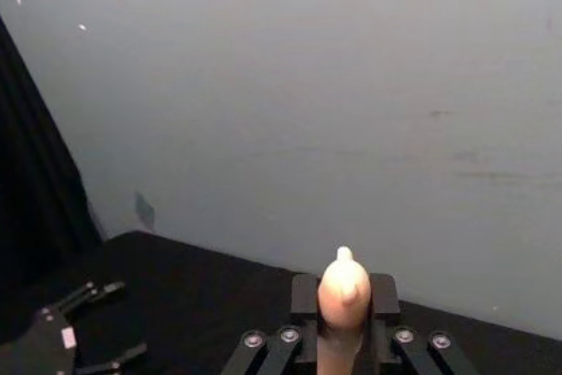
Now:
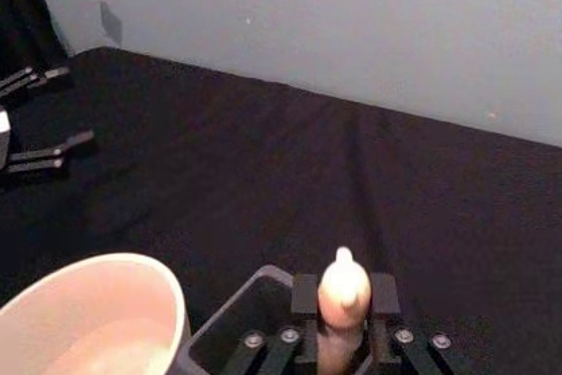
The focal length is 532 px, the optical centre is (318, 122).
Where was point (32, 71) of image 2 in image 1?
[93, 286]
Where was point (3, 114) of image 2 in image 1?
[69, 330]
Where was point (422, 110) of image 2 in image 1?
[432, 301]
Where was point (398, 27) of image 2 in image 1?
[404, 230]
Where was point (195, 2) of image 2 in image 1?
[224, 198]
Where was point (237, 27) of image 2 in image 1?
[261, 222]
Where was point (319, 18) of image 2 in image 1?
[335, 219]
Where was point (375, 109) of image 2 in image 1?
hidden
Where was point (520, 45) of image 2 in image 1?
[509, 250]
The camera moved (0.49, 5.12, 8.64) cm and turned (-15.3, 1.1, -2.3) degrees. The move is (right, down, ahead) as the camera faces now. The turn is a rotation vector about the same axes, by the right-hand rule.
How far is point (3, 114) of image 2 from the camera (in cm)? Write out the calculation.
In image 1: (69, 330)
Lens distortion: small
With the camera's turn undone = (69, 330) rotated by (15.3, -1.1, 2.3) degrees = (67, 170)
Shift in x = 67 - 3 = 64 px
Pixels from centre = 67 - 318 = -251 px
Depth = (focal length * move right - pixels from centre * move ahead) / shift = (532 * 0.49 - (-251) * 8.64) / 64 = (260.68 - (-2168.64)) / 64 = 2429.32 / 64 = 38.0 cm
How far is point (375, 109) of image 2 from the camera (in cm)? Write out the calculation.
In image 1: hidden, so can't triangulate
Estimated depth ≈ 52.2 cm
